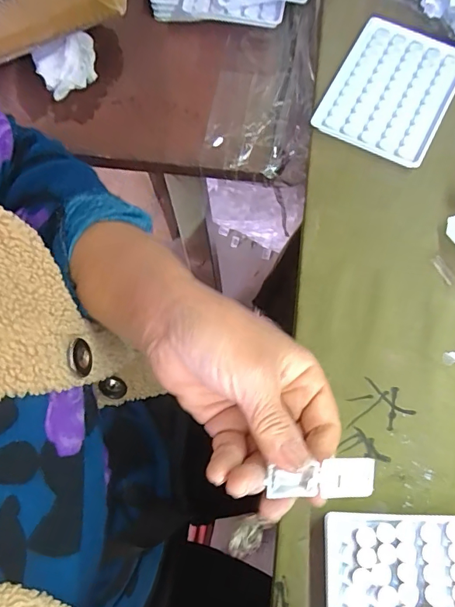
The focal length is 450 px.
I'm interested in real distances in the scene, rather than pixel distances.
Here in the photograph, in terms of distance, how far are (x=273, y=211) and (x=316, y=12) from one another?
0.628 metres

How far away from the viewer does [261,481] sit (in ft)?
0.687

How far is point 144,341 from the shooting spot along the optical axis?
0.265 meters

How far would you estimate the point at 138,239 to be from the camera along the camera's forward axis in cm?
29.5

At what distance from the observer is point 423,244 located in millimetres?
344

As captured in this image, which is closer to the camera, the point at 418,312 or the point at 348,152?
the point at 418,312

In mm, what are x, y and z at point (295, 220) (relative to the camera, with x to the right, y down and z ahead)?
(168, -182, 1116)

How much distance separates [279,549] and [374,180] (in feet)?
0.945

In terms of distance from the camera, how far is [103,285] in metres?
0.291

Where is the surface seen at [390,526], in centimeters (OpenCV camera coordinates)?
(10.0, 13.5, 24.4)

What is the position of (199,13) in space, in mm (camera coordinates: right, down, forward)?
(-22, -266, 497)

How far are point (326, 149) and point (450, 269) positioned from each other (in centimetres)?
14.0

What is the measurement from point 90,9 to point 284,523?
1.381ft

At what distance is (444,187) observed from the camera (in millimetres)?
355

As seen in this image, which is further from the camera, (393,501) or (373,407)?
(373,407)

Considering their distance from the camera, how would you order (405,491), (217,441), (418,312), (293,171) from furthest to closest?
(293,171) → (418,312) → (405,491) → (217,441)

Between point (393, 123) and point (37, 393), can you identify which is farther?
point (393, 123)

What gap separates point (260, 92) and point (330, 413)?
345 millimetres

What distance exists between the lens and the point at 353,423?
0.955 feet

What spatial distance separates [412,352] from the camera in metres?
0.308

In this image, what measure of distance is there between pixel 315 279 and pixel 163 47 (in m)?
0.314

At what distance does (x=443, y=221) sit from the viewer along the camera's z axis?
346mm

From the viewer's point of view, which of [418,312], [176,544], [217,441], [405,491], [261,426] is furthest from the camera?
[176,544]
